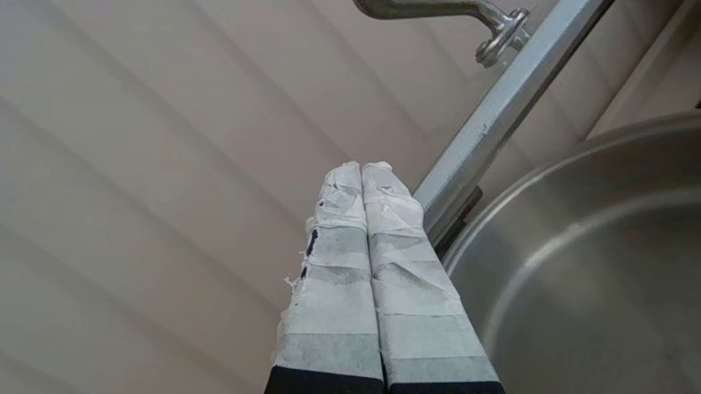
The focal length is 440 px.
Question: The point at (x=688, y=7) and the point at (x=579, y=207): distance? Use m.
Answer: approximately 0.348 m

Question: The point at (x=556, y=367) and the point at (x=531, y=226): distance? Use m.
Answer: approximately 0.127 m

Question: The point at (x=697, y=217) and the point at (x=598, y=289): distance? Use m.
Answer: approximately 0.096 m

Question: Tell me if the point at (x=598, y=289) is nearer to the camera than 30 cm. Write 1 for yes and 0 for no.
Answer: 0

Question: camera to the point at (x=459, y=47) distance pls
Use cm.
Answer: approximately 46.2 cm

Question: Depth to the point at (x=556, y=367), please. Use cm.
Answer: approximately 39.4 cm

